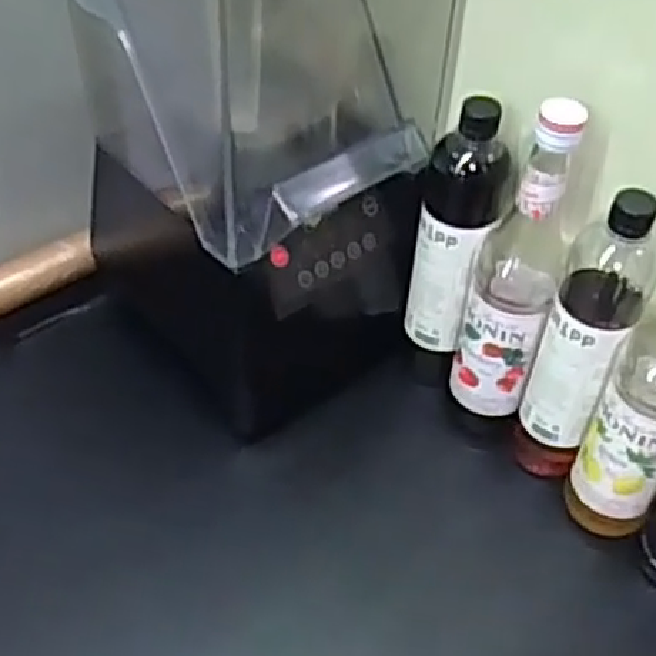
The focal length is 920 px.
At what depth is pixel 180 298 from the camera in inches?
35.08

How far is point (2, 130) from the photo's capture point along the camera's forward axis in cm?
84.8

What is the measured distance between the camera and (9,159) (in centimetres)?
86.6

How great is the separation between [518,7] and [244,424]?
0.411m

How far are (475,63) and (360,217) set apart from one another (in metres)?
0.156

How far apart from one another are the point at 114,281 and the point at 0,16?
257 mm

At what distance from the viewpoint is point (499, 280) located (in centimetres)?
71.0

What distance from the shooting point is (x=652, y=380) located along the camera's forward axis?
638mm

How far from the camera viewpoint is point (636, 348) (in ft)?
2.158

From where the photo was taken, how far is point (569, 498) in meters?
0.767

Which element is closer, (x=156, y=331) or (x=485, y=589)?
(x=485, y=589)

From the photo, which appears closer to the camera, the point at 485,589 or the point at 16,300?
the point at 485,589

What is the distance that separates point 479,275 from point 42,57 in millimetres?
431

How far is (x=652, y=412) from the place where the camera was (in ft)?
2.106

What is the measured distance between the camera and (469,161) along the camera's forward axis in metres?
0.716

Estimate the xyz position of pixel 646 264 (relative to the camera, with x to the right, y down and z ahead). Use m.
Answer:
(0.232, -0.045, 0.663)

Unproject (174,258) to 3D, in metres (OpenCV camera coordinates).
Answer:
(-0.147, -0.065, 0.903)

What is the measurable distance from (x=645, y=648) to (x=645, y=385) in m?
0.233

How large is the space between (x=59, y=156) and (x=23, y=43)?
0.111 metres

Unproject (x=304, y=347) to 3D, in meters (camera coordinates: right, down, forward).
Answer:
(-0.021, 0.020, 0.861)
